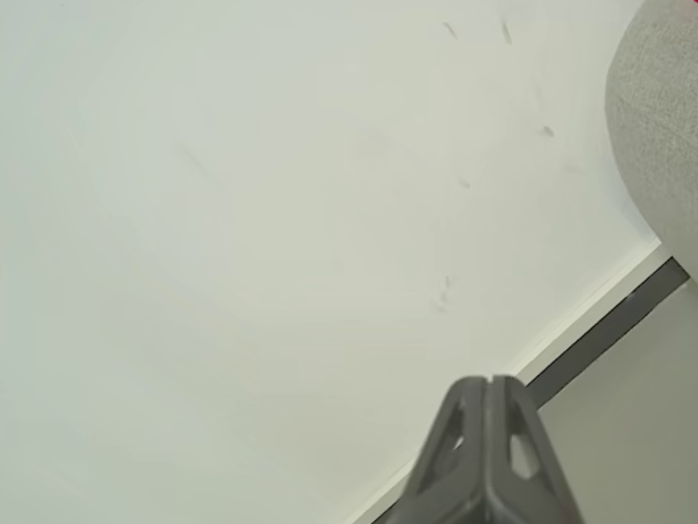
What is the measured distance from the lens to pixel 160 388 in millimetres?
732

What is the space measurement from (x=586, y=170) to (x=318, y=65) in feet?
0.858

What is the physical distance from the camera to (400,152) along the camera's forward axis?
61.4cm

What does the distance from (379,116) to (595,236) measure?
0.248 metres

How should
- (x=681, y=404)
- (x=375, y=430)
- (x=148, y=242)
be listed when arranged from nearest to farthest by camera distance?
(x=681, y=404), (x=148, y=242), (x=375, y=430)

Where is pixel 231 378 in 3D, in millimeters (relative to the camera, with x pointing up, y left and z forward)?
(-127, 125, 725)

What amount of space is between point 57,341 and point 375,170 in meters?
0.362

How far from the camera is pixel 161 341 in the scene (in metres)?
0.706

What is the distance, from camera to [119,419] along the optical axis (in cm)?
75.0

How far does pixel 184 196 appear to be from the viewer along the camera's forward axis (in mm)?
639

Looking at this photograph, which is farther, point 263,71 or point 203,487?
point 203,487

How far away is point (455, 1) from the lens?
1.834 ft

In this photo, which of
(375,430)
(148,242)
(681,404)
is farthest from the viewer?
(375,430)

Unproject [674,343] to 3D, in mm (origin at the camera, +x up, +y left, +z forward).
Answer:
(-82, -349, 631)

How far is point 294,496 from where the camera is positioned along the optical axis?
31.61 inches

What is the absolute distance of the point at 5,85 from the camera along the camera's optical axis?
602mm

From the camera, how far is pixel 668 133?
342mm

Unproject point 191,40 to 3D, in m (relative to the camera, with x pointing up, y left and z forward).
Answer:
(0.172, 0.118, 0.582)

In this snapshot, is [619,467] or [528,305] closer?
[619,467]

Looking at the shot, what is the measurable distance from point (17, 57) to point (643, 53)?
0.476 m

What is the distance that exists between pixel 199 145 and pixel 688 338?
51.0 cm

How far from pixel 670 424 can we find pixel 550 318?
0.178 m

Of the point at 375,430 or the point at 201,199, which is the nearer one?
the point at 201,199
